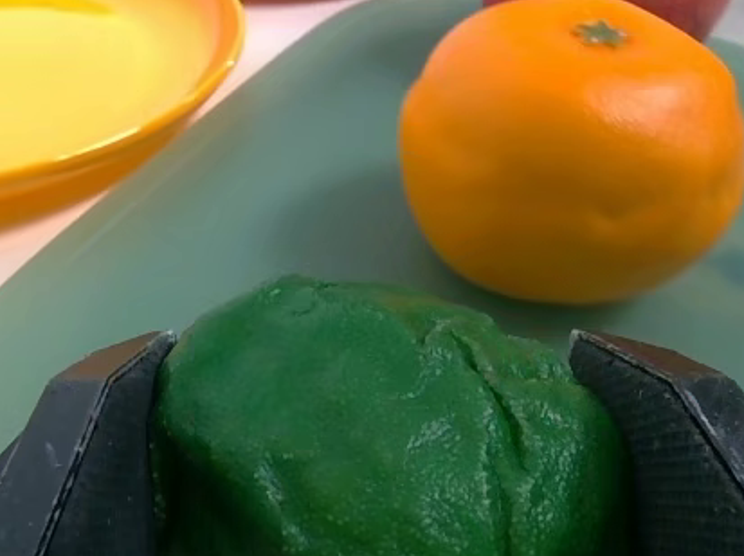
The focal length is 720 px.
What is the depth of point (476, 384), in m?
0.082
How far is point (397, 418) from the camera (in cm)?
7.8
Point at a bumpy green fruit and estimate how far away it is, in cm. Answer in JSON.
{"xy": [391, 490], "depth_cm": 7.3}
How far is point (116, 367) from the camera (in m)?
0.082
